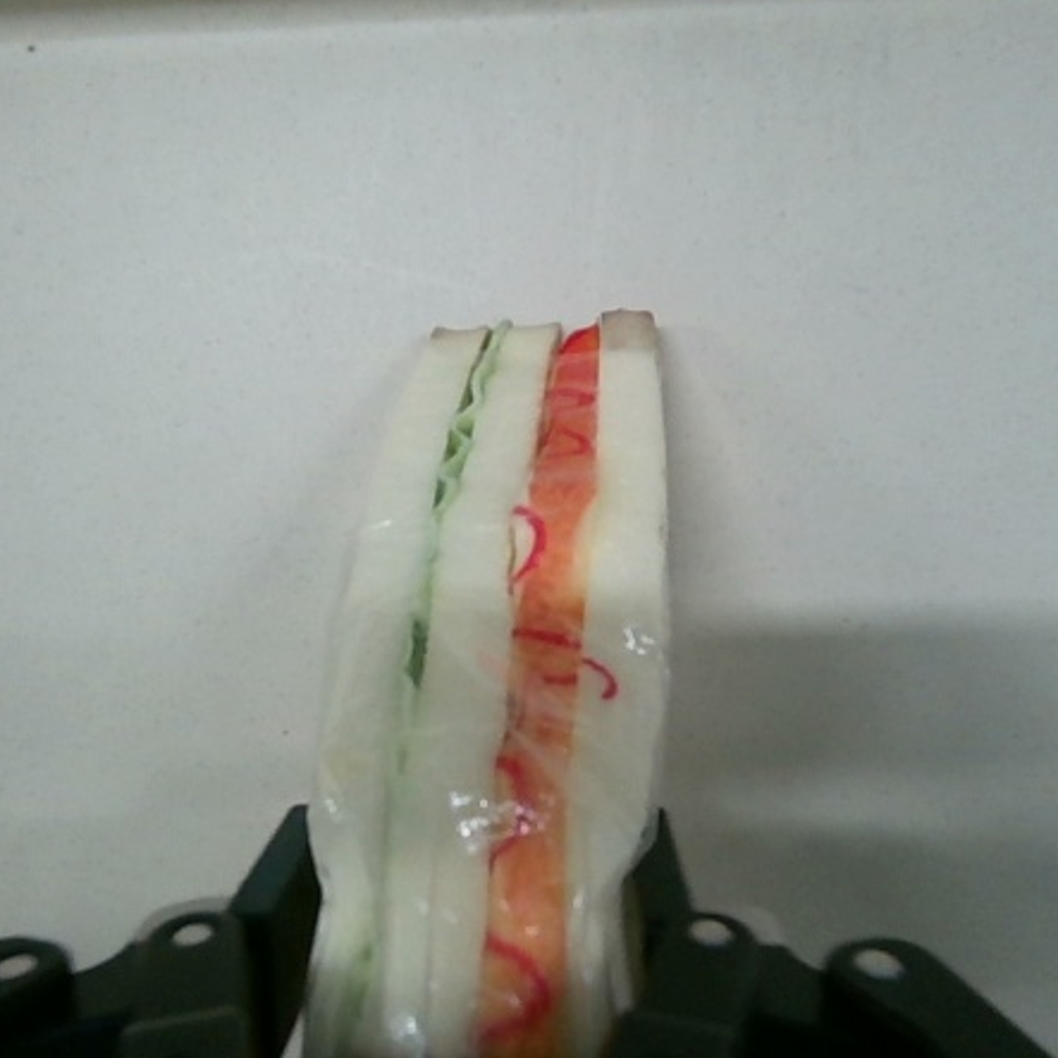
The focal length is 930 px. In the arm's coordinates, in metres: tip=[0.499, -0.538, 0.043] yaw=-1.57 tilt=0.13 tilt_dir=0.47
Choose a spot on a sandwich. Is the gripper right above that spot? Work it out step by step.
Sandwich: pixel (497, 708)
Where the gripper would land: (482, 848)
Gap right in the picture ≈ 0.007 m
Gap up in the picture ≈ 0.032 m
Picture right, in the arm's axes = (cos(yaw), sin(yaw)) = (cos(-1.57), sin(-1.57)) = (0.001, -1.000)
Picture up, in the arm's axes = (-sin(yaw), cos(yaw)) = (1.000, 0.001)
Move = gap right * picture right + gap up * picture up = 0.007 * (0.001, -1.000) + 0.032 * (1.000, 0.001) = (0.032, -0.007) m
Target = tip + move = (0.499, -0.538) + (0.032, -0.007) = (0.531, -0.545) m
Length of the move = sqrt(0.032^2 + (-0.007)^2) = 0.033 m
Lined up (within 0.02 m)? 0.033 >= 0.02, so no
